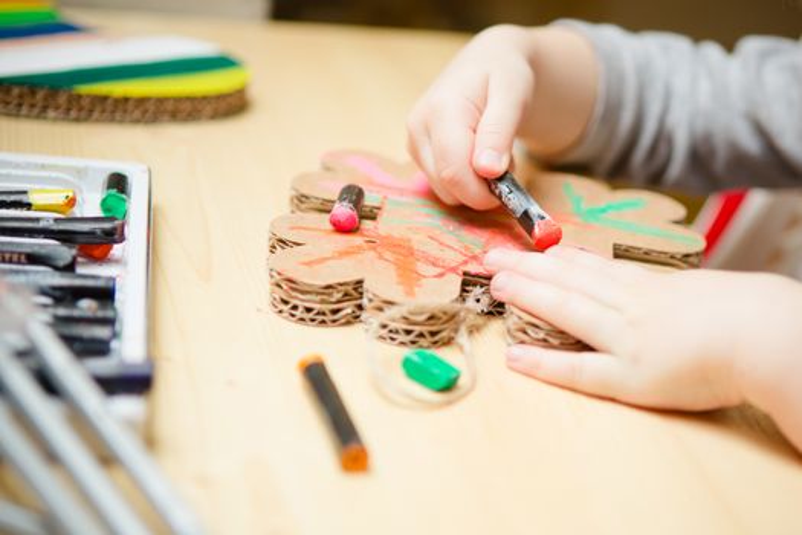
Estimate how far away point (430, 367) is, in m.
0.437
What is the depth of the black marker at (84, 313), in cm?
39.8
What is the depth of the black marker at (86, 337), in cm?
38.1
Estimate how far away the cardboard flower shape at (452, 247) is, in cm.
53.0
